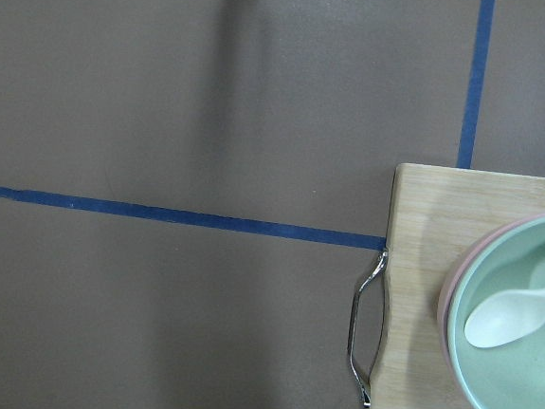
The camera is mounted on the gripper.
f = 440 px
Which has the lower depth value, point column 497, row 235 or point column 153, row 31?
Answer:
point column 497, row 235
How much distance separates the camera from point column 333, row 301? [millimeters] A rough figure will do.
Answer:
327 mm
Compare point column 48, row 98 with point column 525, row 368: which one is closer to the camera?
Answer:
point column 525, row 368
Could you estimate how far point column 523, row 206 is from the camera? [millimeters] A rough figure will do.
Answer:
306 mm
How far away does point column 435, row 405 sit from the point where this was shot? [millimeters] A rough figure will do.
Answer:
310 mm
Could you work out the distance between point column 153, row 31 and point column 525, row 368? [millimeters] A rough figure will do.
Answer:
350 mm
distance point column 523, row 206 and point column 333, row 301
[millimeters] A rough figure will do.
Answer:
148 mm
